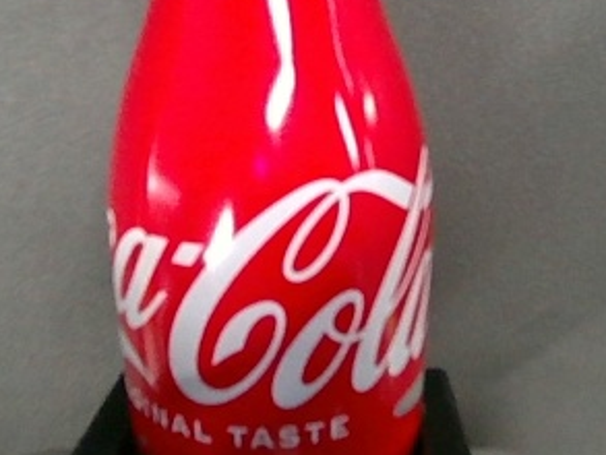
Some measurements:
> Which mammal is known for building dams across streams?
The beaver
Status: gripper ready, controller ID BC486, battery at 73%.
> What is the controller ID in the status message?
BC486
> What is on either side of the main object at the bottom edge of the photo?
Dark, black shapes
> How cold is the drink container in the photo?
Can't tell from a photo
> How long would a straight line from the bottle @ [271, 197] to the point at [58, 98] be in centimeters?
7.3 centimeters
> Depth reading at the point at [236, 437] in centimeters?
11.3 centimeters
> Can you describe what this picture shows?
A close-up of a shiny red bottle with white script lettering, in front of a plain grey surface, with dark shapes at the bottom on either side of it.
